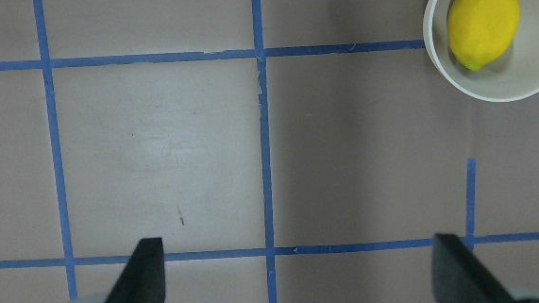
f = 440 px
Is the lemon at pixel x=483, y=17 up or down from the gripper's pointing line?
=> Go up.
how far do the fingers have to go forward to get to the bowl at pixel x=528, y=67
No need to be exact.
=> The bowl at pixel x=528, y=67 is 12 inches ahead.
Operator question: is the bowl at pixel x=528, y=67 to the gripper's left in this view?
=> no
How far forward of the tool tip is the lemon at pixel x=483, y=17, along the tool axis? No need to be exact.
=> Roughly 11 inches ahead of the tips.
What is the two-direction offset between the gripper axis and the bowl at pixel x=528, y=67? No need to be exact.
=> You'd move 10 inches right and 2 inches up.
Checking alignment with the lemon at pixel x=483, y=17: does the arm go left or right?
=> For the lemon at pixel x=483, y=17, it's right.
